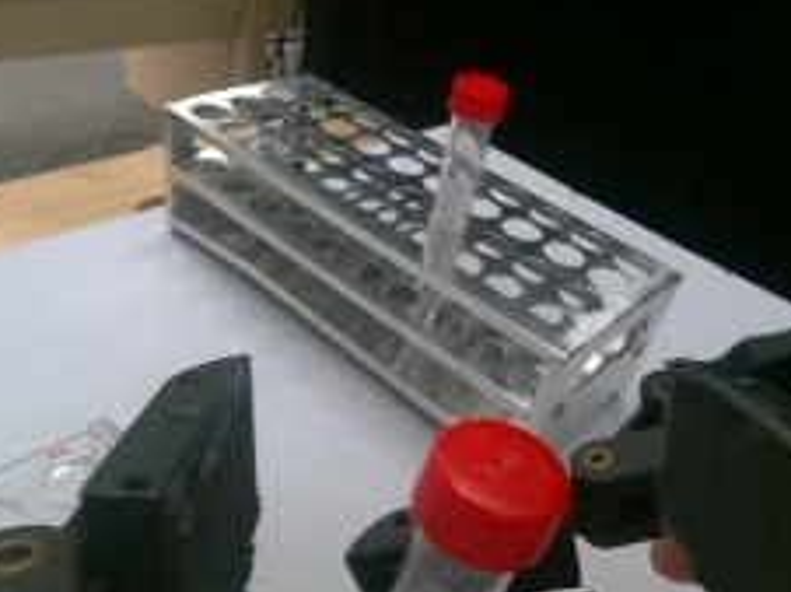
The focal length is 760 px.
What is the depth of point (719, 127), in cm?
98.0
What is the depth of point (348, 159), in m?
0.365
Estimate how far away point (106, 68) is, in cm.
240.7
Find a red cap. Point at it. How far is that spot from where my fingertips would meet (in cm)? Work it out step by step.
Where the fingertips would meet: at (445, 453), depth ≈ 11.4 cm
Red cap: at (491, 492), depth ≈ 10.3 cm
Ahead = object depth - fingertip depth = 10.3 - 11.4 = -1.1 cm
Right of the fingertips ≈ 0.5 cm
Down from the fingertips ≈ 0.5 cm
Distance = √(ahead² + right² + down²) = √((-1.1)² + 0.5² + 0.5²) = 1.3 cm
